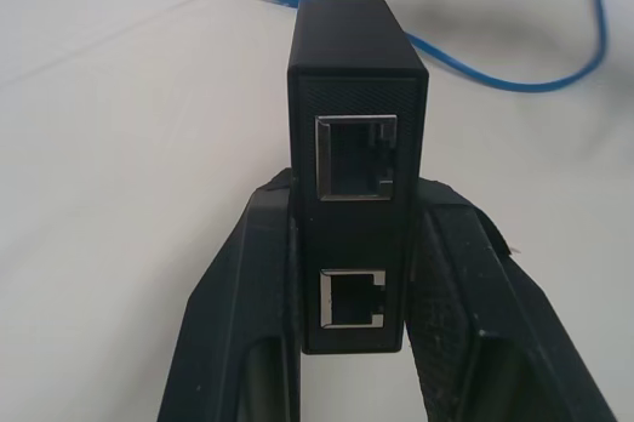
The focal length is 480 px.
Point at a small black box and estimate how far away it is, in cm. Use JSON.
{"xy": [358, 75], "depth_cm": 7.1}
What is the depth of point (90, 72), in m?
0.241
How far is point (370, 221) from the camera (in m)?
0.078
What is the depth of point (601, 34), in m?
0.318
